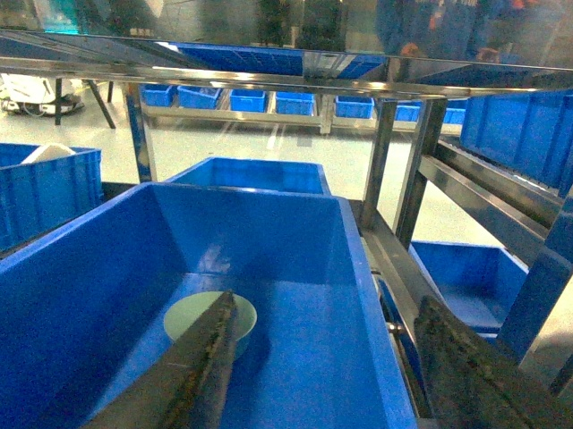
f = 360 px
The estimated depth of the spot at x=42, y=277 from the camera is 0.367 m.
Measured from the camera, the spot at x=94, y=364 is 0.444 m away.
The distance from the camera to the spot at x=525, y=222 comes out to 0.509 m.
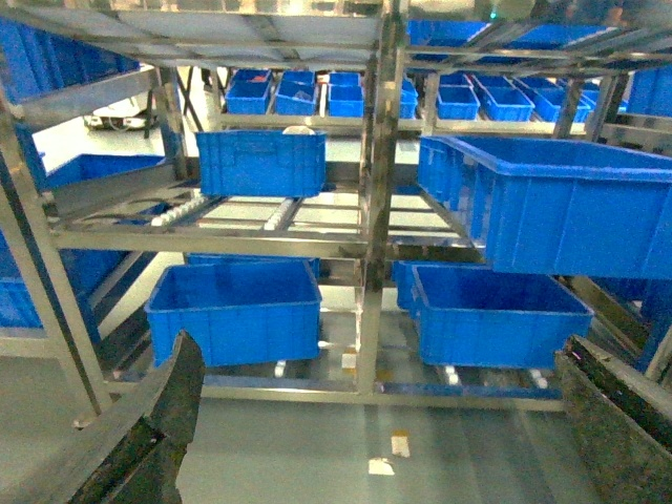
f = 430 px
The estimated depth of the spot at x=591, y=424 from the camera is 0.087 m.
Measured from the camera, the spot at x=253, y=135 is 1.061 m away.
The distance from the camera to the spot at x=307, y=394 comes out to 1.063 m.
